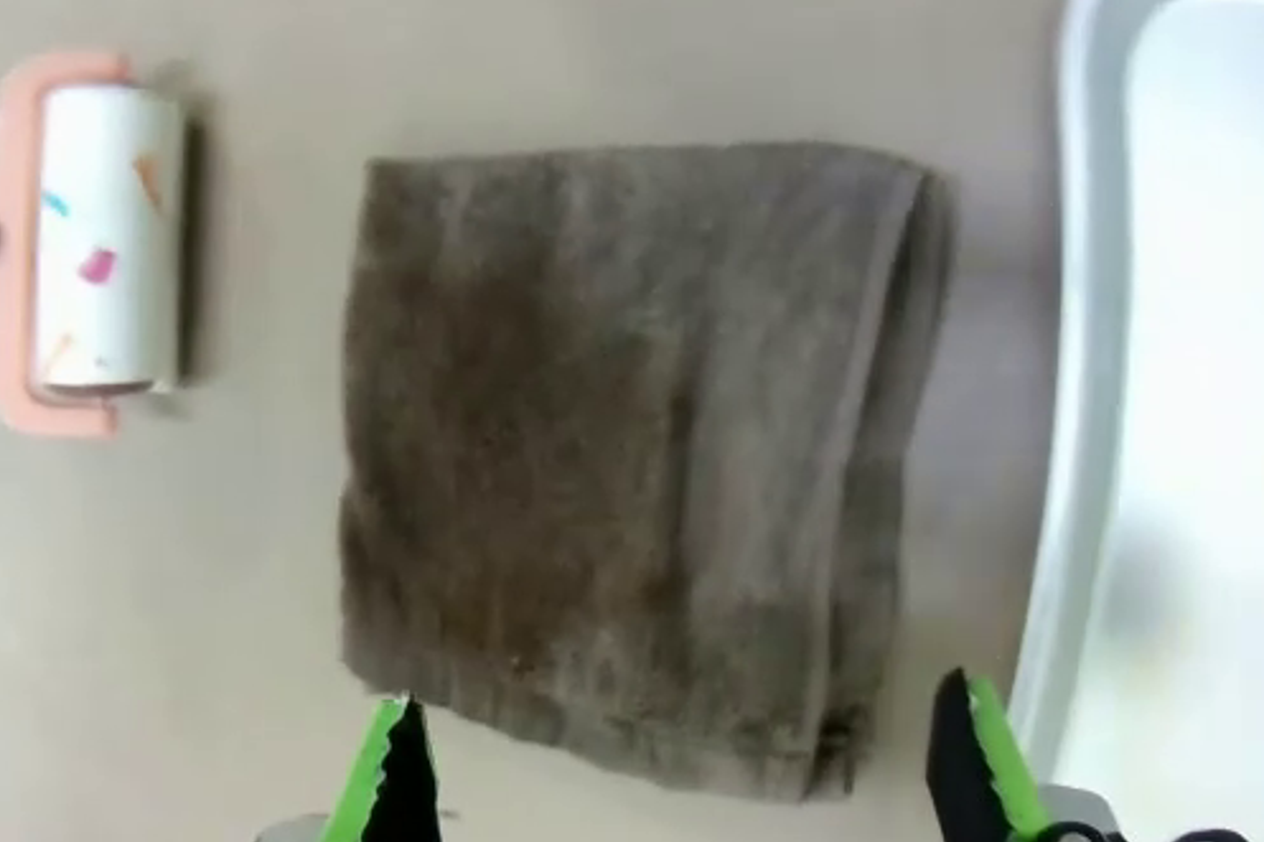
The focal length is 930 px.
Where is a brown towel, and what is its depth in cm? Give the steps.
Position in the image: (637, 441)
Endpoints: (578, 756), (670, 147)
Apparent span = sqrt((670 - 578)**2 + (756 - 147)**2) = 616 px
Physical span ~ 15.5 cm
Depth = focal length * physical span / apparent span = 930 * 15.5 / 616 = 23.4 cm
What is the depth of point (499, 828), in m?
0.269
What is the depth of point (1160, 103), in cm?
15.9
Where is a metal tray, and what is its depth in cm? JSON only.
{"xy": [1082, 314], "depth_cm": 15.5}
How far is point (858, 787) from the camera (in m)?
0.210
